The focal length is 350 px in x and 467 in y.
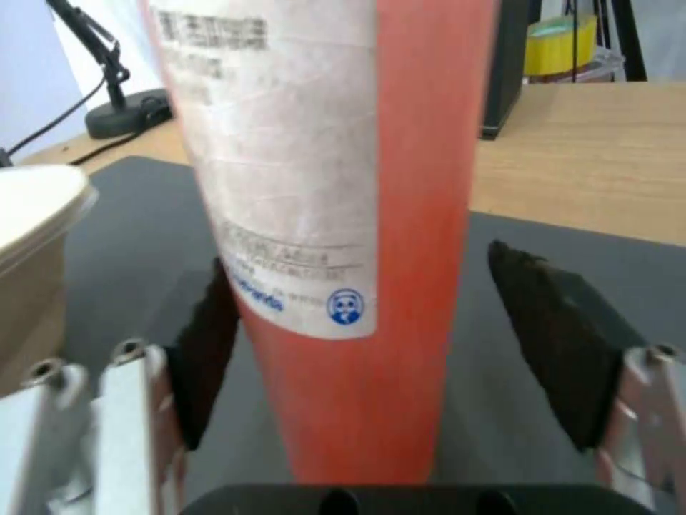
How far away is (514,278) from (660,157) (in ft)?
0.721

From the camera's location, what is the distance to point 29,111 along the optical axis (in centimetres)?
83.8

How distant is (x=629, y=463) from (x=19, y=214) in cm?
27.4

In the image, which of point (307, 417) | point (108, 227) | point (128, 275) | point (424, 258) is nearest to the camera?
point (424, 258)

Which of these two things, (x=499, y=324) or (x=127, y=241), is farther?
(x=127, y=241)

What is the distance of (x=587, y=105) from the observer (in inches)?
13.22

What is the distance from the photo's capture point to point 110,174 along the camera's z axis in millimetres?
410

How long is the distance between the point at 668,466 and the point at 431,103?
7.1 cm

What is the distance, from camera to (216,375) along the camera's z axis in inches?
3.96

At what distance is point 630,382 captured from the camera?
0.076m

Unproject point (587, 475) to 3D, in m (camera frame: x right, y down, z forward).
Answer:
(0.081, 0.054, 0.113)

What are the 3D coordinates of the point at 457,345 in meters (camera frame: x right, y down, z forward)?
(0.052, 0.030, 0.157)

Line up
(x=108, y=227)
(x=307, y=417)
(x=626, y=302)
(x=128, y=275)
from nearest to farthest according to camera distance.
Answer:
(x=307, y=417) → (x=626, y=302) → (x=128, y=275) → (x=108, y=227)

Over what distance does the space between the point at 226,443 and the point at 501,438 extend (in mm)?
107

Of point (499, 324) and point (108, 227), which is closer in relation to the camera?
point (499, 324)

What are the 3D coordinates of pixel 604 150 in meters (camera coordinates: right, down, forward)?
(0.203, -0.062, 0.266)

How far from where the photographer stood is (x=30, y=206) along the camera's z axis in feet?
0.630

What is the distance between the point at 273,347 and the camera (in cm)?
8.6

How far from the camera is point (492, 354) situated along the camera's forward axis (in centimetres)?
15.0

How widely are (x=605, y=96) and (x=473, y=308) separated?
30.2 cm

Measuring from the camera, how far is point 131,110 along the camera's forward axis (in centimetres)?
54.3

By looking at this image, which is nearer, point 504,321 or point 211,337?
point 211,337

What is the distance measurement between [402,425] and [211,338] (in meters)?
0.057
